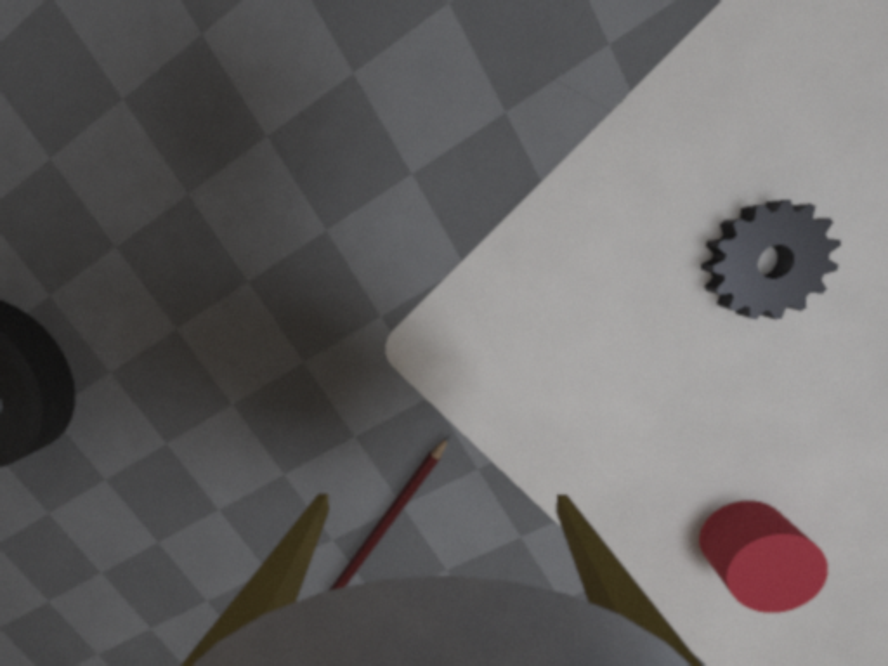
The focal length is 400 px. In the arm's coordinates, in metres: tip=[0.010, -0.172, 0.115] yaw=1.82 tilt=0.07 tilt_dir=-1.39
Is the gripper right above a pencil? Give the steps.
Pencil: pixel (391, 515)
Going straight down, the gripper lands at: (454, 395)
Offset right in the image ≈ -0.033 m
Offset up in the image ≈ -0.067 m
Image right, in the arm's axes = (cos(yaw), sin(yaw)) = (cos(1.82), sin(1.82)) = (-0.247, 0.969)
Image up, in the arm's axes = (-sin(yaw), cos(yaw)) = (-0.969, -0.247)
Move = offset right · image right + offset up · image up = -0.033 · (-0.247, 0.969) + (-0.067) · (-0.969, -0.247) = (0.073, -0.015) m
Target = tip + move = (0.010, -0.172) + (0.073, -0.015) = (0.083, -0.187) m
Distance to move = √(0.073² + (-0.015)²) = 0.075 m
Lined up (within 0.02 m)? 0.075 ≥ 0.02, so no
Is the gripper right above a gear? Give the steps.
Gear: pixel (791, 264)
Going straight down, the gripper lands at: (454, 395)
Offset right in the image ≈ 0.141 m
Offset up in the image ≈ 0.066 m
Image right, in the arm's axes = (cos(yaw), sin(yaw)) = (cos(1.82), sin(1.82)) = (-0.247, 0.969)
Image up, in the arm's axes = (-sin(yaw), cos(yaw)) = (-0.969, -0.247)
Move = offset right · image right + offset up · image up = 0.141 · (-0.247, 0.969) + 0.066 · (-0.969, -0.247) = (-0.099, 0.120) m
Target = tip + move = (0.010, -0.172) + (-0.099, 0.120) = (-0.089, -0.052) m
Distance to move = √((-0.099)² + 0.120²) = 0.156 m
Lined up (within 0.02 m)? 0.156 ≥ 0.02, so no
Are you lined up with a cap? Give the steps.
Cap: pixel (762, 557)
Going straight down, the gripper lands at: (454, 395)
Offset right in the image ≈ 0.143 m
Offset up in the image ≈ -0.065 m
Image right, in the arm's axes = (cos(yaw), sin(yaw)) = (cos(1.82), sin(1.82)) = (-0.247, 0.969)
Image up, in the arm's axes = (-sin(yaw), cos(yaw)) = (-0.969, -0.247)
Move = offset right · image right + offset up · image up = 0.143 · (-0.247, 0.969) + (-0.065) · (-0.969, -0.247) = (0.028, 0.155) m
Target = tip + move = (0.010, -0.172) + (0.028, 0.155) = (0.038, -0.017) m
Distance to move = √(0.028² + 0.155²) = 0.158 m
Lined up (within 0.02 m)? 0.158 ≥ 0.02, so no
